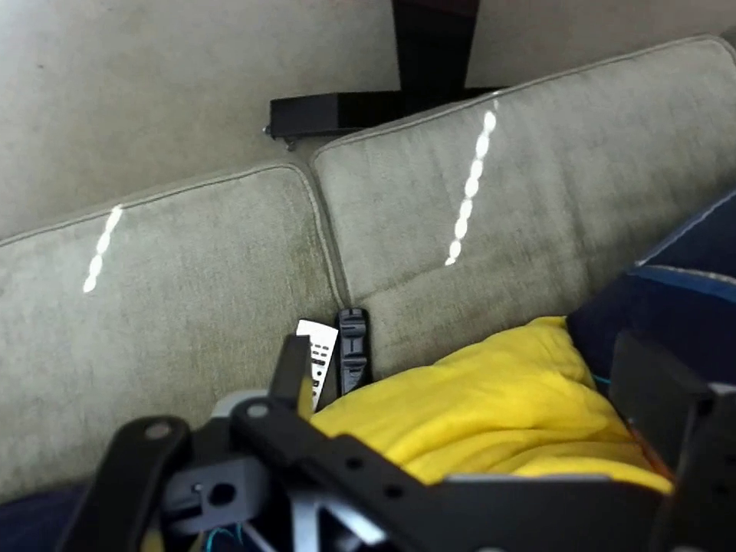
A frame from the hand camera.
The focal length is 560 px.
Of point (134, 31) and point (497, 307), the one nearer the lens is point (497, 307).
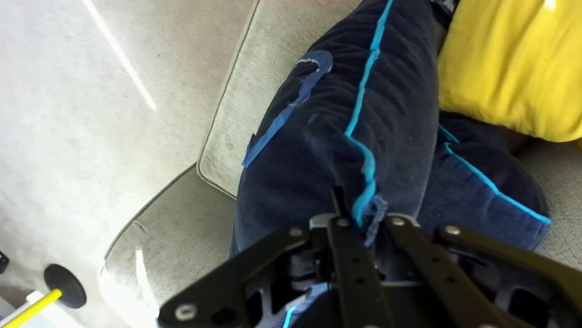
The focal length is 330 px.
Of point (204, 215) and point (45, 89), the one nearer the lens is point (204, 215).
